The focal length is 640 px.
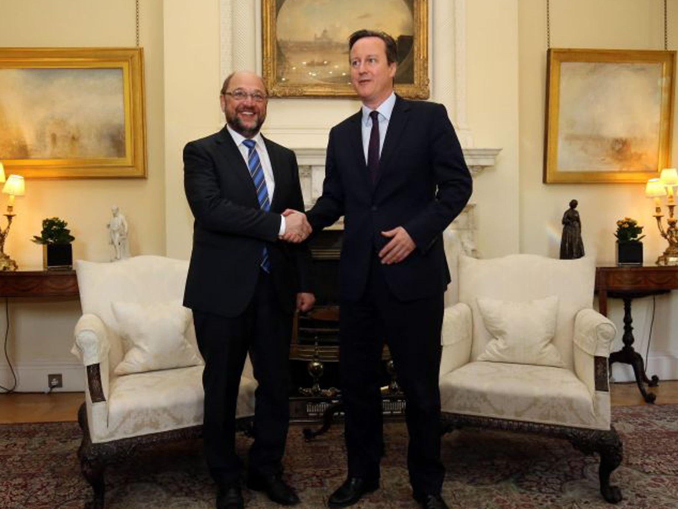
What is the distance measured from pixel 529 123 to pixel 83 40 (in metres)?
3.39

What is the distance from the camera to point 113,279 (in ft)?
10.5

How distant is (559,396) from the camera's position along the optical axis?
2722 mm

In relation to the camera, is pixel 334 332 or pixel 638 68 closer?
pixel 334 332

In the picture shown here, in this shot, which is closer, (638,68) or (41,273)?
(41,273)

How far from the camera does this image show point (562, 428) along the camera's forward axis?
8.90ft

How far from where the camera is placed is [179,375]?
2.95 m

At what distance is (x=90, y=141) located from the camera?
4.64 metres

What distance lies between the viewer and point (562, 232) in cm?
468

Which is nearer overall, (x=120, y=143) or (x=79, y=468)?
(x=79, y=468)

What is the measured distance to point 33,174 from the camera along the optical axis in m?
4.60

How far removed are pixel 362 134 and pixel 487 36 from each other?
2517 mm

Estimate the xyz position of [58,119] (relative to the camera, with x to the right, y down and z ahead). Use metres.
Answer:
(-2.04, -0.98, 4.61)

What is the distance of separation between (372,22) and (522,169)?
62.2 inches

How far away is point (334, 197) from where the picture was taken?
2714 millimetres

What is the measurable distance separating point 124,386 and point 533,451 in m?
2.02

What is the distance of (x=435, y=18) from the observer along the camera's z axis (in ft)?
15.1

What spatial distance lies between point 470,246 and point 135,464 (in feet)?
8.52

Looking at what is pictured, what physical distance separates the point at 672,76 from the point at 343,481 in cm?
406

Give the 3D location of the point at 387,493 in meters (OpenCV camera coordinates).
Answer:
(0.20, 1.01, 2.70)

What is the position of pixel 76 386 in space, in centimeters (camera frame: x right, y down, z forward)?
(-195, 97, 470)

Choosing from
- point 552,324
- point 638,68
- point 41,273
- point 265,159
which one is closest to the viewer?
point 265,159

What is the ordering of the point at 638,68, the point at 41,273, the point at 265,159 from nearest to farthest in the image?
1. the point at 265,159
2. the point at 41,273
3. the point at 638,68
